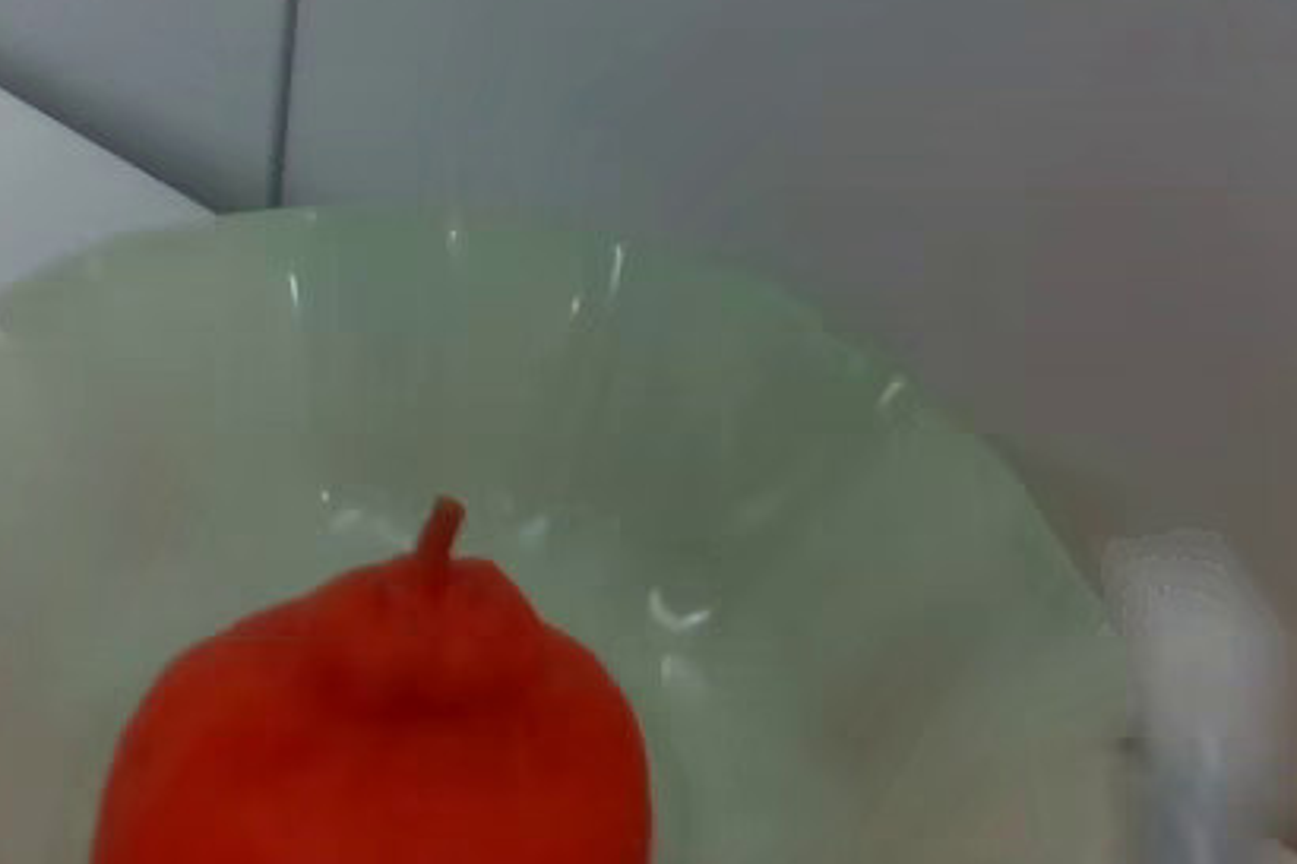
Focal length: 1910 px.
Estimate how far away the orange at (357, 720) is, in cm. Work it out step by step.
Physical span ≈ 7.4 cm
Opposite edges: (131, 720), (634, 720)
Span in pixels = 634 - 131 = 503 px
Distance = focal length * physical span / span in pixels = 1910 * 7.4 / 503 = 28.1 cm
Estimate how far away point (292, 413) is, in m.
0.372
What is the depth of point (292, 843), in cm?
26.3
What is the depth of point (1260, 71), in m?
0.326
